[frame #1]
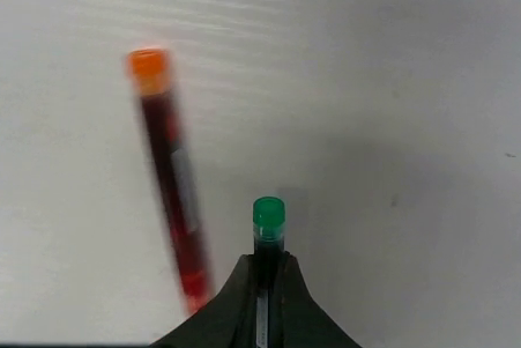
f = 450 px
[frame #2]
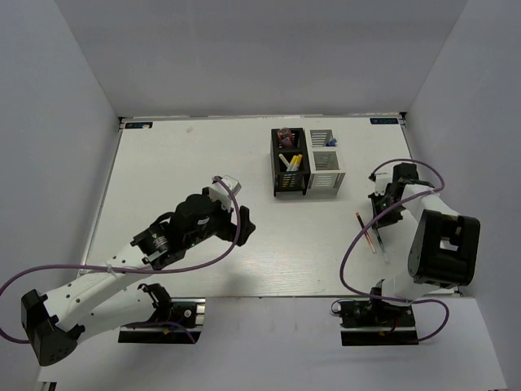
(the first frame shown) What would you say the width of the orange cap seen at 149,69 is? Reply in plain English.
I'd estimate 0.011 meters.

